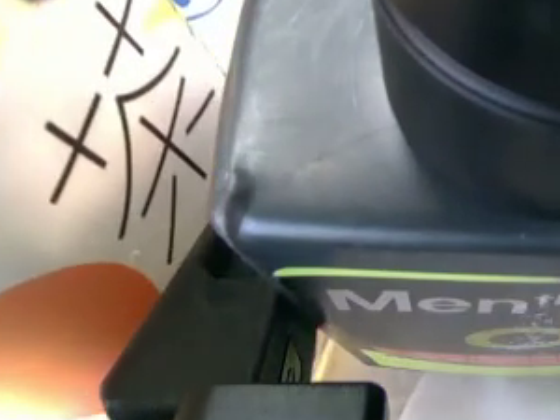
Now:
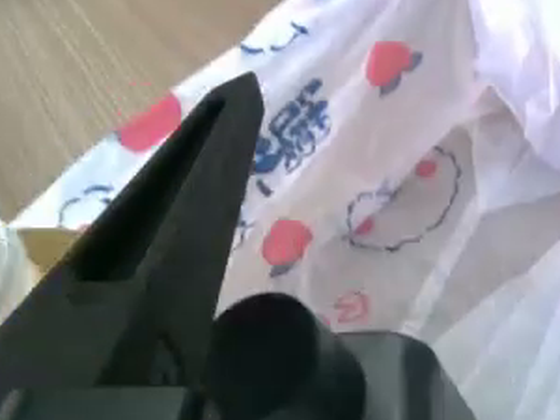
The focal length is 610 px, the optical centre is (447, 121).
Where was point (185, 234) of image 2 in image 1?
on the gripper
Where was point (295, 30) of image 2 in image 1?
out of view
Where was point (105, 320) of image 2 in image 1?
on the gripper
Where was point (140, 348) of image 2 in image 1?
on the gripper
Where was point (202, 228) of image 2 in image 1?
on the gripper
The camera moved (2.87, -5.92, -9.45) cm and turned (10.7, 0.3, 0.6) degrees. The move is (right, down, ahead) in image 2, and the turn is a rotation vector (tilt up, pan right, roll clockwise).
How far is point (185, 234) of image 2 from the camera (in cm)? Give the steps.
In image 1: it moves with the camera, so can't triangulate
Depth by eye ≈ 8.5 cm
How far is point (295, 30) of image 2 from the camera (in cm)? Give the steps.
In image 1: out of view, so can't triangulate
Depth by eye ≈ 26.3 cm
